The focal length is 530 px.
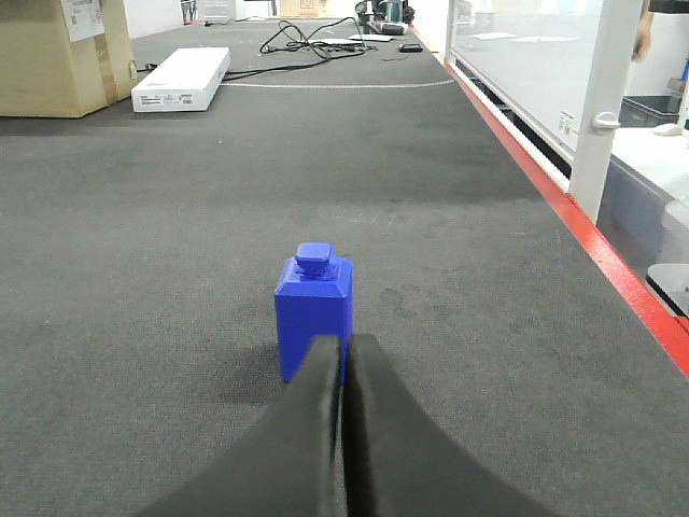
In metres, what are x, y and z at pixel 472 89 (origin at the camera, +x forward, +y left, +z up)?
(1.224, -0.290, 0.347)

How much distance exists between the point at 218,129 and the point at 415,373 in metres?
0.701

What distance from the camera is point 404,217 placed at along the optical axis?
599mm

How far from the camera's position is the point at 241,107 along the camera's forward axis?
1.097 meters

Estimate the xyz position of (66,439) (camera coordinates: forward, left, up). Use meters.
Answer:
(0.318, 0.165, -0.118)

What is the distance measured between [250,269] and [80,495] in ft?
0.800

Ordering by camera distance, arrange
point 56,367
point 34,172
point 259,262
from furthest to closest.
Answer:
1. point 34,172
2. point 259,262
3. point 56,367

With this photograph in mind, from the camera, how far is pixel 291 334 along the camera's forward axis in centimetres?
33.9

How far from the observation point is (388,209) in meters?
0.622

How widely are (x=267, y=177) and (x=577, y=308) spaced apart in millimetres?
434

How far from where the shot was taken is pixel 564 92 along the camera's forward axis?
2.391ft

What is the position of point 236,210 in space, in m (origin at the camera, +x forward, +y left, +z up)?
(0.622, 0.127, 0.036)

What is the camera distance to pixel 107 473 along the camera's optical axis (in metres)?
0.297

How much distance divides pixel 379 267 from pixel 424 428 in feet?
1.359

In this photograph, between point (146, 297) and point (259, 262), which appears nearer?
point (146, 297)

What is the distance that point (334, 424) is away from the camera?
90 mm

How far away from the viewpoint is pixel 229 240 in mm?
552

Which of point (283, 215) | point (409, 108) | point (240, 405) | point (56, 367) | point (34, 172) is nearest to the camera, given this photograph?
point (240, 405)

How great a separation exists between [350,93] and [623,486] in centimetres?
105.3

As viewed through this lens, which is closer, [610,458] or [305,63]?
[610,458]

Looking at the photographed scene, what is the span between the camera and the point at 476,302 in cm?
44.4

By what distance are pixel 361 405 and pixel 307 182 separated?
0.623m

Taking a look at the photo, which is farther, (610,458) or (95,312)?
(95,312)
